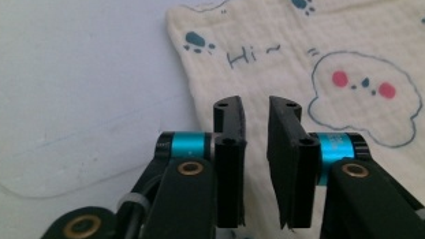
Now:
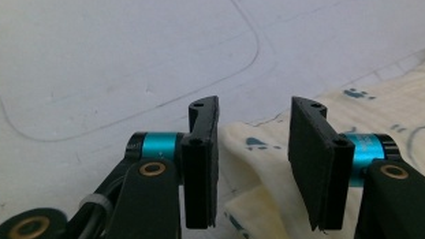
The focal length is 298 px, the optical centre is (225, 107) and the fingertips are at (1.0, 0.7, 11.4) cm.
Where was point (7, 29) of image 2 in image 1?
[3, 52]
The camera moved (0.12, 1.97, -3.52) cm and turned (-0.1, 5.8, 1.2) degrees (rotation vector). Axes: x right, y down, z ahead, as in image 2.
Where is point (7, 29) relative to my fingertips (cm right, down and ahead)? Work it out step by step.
Same point in image 1: (3, 52)
Lens distortion: small
With the camera's turn undone = (3, 52) rotated by (0.1, -5.8, -1.2) degrees = (-49, 52)
Shift in x = -49 - 7 = -56 px
Pixels from centre = -49 - 225 = -274 px
Depth = (focal length × move right - pixels from centre × move ahead) / shift = (298 × 0.12 - (-274) × (-3.52)) / (-56) = (35.76 - 964.48) / (-56) = -928.72 / (-56) = 16.6 cm
Right of the camera ≈ -12.3 cm
Down from the camera ≈ -4.4 cm
Offset = (right, down, depth) - fingertips = (-12.3, -4.4, 16.6) - (1.0, 0.7, 11.4) = (-13.3, -5.1, 5.2) cm
Between the fingers? no
